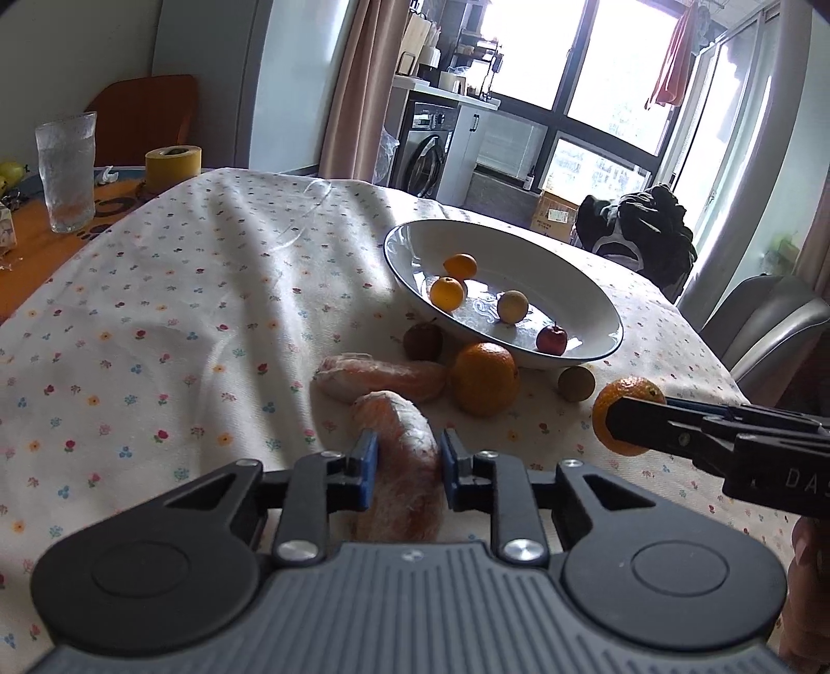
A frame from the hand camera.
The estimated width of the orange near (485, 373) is 0.039 m.
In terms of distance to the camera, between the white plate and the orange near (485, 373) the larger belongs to the white plate.
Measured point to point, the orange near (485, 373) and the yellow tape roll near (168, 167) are 0.447 m apart.
